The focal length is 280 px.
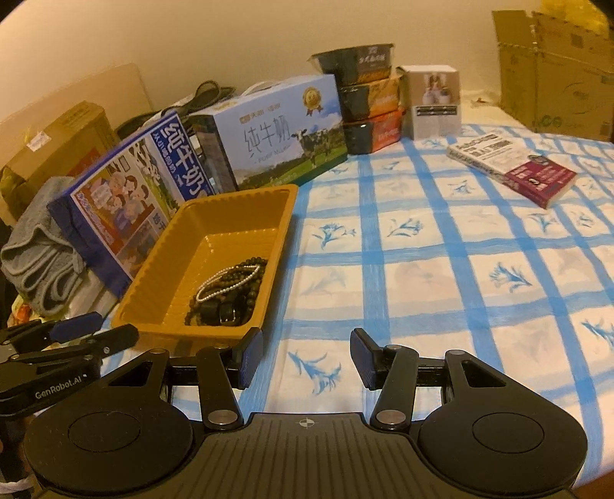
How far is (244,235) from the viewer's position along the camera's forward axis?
480 mm

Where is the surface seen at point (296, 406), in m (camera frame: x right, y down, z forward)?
(-0.009, 0.135, 0.252)

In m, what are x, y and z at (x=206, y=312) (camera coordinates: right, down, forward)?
(-0.116, 0.055, 0.318)

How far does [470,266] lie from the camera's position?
32.4cm

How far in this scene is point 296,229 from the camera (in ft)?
1.506

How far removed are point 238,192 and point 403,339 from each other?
0.347 m

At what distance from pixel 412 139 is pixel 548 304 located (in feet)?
1.763

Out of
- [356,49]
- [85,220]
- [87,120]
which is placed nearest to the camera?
[85,220]

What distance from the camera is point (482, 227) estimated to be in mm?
367

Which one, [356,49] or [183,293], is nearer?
[183,293]

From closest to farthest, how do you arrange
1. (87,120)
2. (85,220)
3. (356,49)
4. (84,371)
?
(84,371)
(85,220)
(356,49)
(87,120)

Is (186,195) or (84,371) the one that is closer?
(84,371)

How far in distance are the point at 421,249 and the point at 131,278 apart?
41.7 centimetres

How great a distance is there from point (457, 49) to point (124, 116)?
155.6cm

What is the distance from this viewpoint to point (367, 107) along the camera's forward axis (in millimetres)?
556

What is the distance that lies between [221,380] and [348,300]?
272mm

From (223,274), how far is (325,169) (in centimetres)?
33.6

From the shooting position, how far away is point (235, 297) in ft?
1.017

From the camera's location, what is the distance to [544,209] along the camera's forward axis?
0.362 meters

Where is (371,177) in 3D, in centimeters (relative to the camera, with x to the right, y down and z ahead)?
(12.9, -17.4, 53.7)

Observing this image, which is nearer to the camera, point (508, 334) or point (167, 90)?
point (508, 334)

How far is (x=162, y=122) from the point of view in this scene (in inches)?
16.27

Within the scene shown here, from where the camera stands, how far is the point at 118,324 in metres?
0.300
